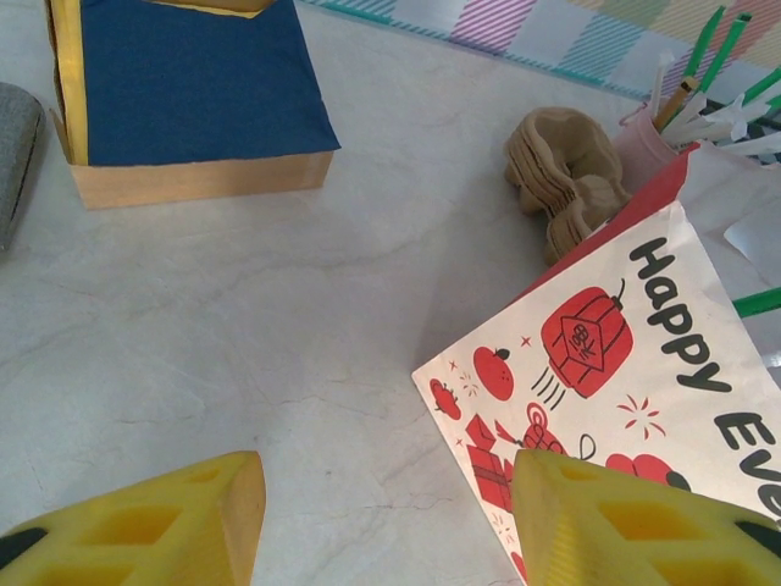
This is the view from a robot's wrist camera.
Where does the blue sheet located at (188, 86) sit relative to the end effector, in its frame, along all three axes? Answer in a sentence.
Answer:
That's 17.5 centimeters to the left, 5.3 centimeters up and 39.7 centimeters forward.
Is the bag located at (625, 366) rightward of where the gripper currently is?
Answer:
yes
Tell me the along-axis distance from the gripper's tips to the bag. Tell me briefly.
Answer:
Still 11.5 centimeters.
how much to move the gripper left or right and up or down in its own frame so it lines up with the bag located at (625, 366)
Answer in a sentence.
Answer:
The alignment correction needed for the bag located at (625, 366) in the gripper's frame is 11.1 centimeters to the right and 5.4 centimeters down.
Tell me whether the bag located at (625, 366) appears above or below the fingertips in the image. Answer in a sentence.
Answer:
The bag located at (625, 366) appears above the fingertips in the image.
